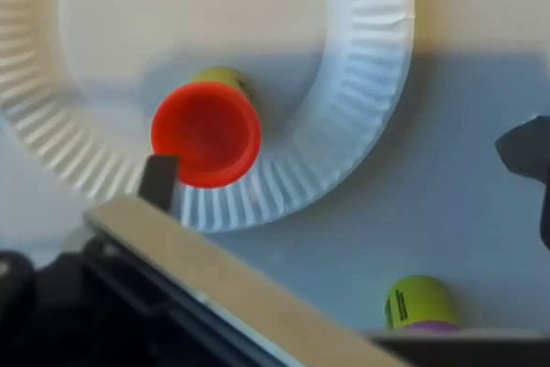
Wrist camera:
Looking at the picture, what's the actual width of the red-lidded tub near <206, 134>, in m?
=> Roughly 0.051 metres.
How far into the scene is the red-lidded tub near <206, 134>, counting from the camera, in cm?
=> Approximately 31.7 centimetres.
